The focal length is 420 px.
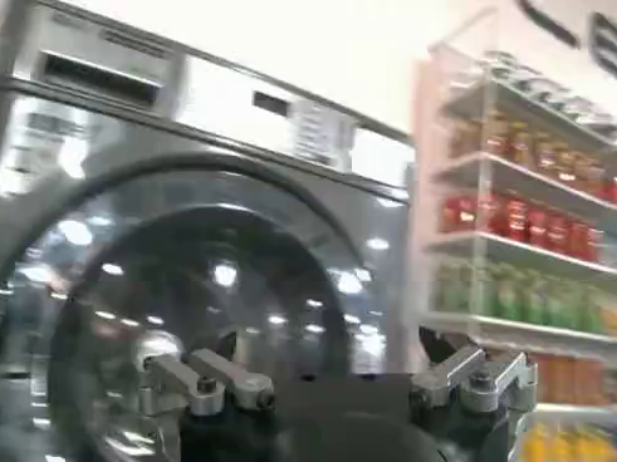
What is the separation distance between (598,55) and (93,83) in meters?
3.298

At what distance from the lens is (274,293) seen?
0.691 meters

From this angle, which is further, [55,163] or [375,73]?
[375,73]

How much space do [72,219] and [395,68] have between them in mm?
1796

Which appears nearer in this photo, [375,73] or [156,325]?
[156,325]

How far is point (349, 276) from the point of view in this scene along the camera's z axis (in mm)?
704

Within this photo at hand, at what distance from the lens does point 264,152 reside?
2.157 ft

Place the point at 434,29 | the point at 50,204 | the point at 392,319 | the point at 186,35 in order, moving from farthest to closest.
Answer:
the point at 434,29, the point at 186,35, the point at 392,319, the point at 50,204

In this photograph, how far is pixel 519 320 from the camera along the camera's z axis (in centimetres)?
169.6

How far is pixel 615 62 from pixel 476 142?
1955 millimetres

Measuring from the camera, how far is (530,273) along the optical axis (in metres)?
1.922

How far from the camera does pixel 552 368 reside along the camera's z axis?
180.9cm

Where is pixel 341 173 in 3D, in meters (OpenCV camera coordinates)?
(0.056, -0.098, 0.721)

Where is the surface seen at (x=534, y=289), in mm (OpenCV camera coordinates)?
(970, 251, 1762)

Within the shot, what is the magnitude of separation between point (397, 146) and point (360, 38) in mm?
1348

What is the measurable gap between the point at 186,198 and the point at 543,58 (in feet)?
8.680

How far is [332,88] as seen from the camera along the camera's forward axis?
181.3 cm

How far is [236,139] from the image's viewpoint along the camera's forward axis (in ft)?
2.101

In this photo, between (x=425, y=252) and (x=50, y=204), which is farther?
(x=425, y=252)

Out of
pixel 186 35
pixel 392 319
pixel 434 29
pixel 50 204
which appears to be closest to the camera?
pixel 50 204

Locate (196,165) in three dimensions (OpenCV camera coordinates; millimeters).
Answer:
(-163, -96, 611)

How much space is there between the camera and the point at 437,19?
2168 millimetres

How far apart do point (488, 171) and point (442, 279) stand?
1.597 ft
